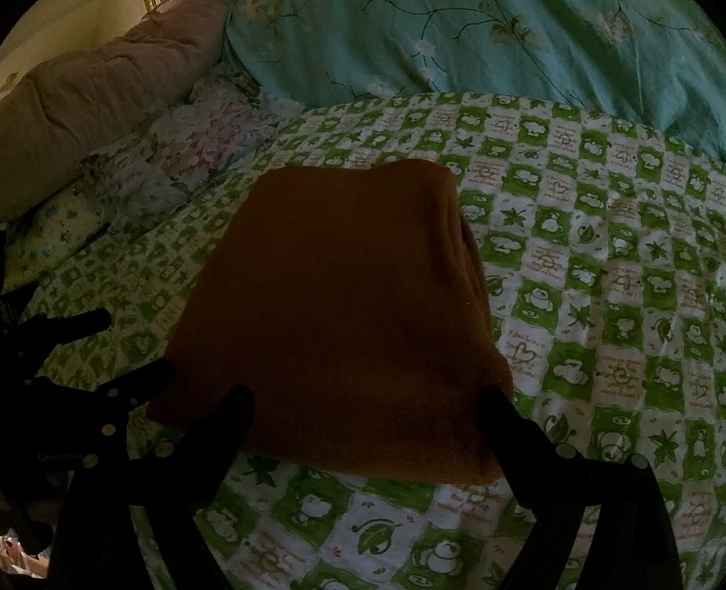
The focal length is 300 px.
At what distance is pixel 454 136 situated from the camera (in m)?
0.33

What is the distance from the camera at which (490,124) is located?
1.029 ft

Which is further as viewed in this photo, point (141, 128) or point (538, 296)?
point (141, 128)

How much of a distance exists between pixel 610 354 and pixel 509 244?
134 mm

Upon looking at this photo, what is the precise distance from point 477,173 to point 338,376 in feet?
0.86

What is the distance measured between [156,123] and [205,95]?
4.84 inches

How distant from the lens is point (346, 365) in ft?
0.53

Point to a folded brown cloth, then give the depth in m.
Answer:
[338, 316], 0.184 m

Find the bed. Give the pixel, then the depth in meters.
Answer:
(610, 287), 0.195 meters

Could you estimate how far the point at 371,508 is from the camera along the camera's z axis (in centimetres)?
13.8

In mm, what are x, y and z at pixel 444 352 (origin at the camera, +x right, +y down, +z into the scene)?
(42, 29, 148)

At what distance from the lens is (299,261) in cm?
22.7

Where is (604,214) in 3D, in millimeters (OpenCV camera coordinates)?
(251, -87, 227)

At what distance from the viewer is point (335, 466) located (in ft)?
0.45

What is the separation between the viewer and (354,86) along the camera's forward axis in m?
0.43

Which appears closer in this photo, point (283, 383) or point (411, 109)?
point (283, 383)

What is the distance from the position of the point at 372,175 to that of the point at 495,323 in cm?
19.0

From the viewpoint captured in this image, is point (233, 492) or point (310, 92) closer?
point (233, 492)

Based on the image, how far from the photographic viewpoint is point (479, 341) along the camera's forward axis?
5.69 inches
